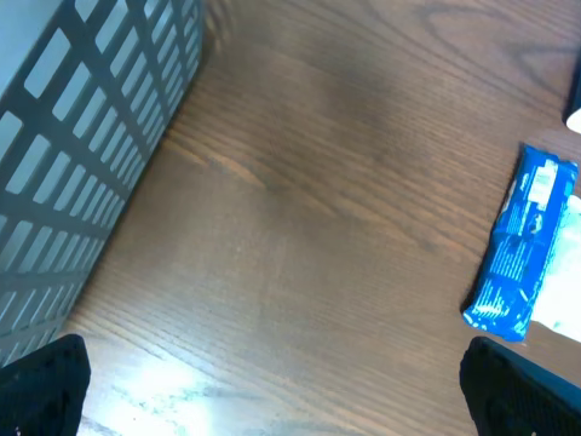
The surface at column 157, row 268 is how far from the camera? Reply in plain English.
The surface at column 157, row 268 appears at a camera distance of 0.354 m.
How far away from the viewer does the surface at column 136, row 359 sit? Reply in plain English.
The depth of the surface at column 136, row 359 is 0.340 m.
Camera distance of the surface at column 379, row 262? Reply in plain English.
The surface at column 379, row 262 is at a depth of 0.386 m.
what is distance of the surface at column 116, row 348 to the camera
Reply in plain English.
Seen from the camera, the surface at column 116, row 348 lies at a depth of 0.339 m.
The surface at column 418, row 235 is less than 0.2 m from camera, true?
no
